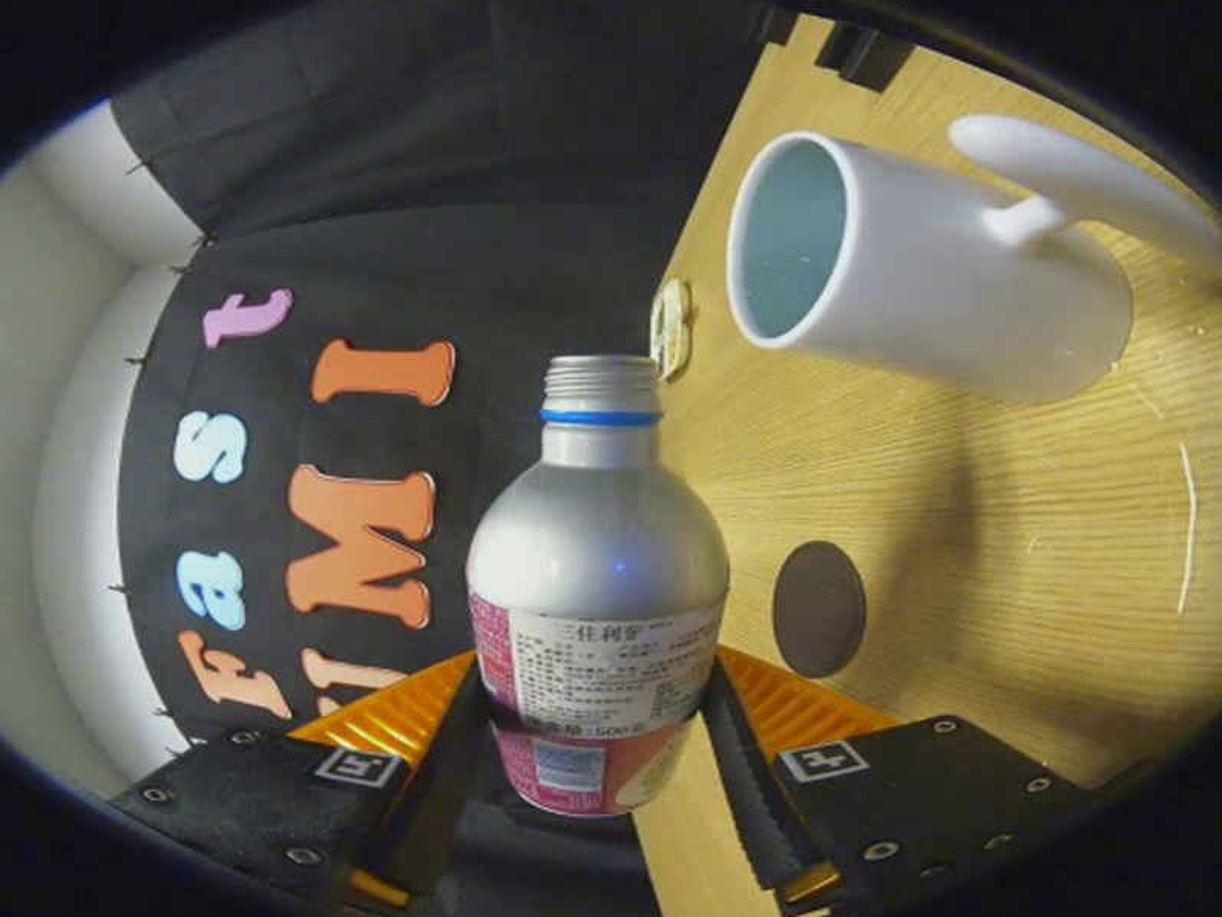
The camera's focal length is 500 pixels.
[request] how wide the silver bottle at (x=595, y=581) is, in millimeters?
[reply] approx. 59 millimeters
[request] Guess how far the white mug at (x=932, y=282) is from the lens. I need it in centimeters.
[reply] approx. 7.9 centimeters
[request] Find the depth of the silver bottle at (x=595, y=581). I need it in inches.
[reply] approx. 3.8 inches
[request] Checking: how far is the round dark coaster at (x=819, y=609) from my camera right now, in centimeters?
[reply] approx. 24.0 centimeters
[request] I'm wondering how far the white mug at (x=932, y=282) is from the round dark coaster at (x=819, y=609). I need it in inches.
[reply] approx. 8.4 inches
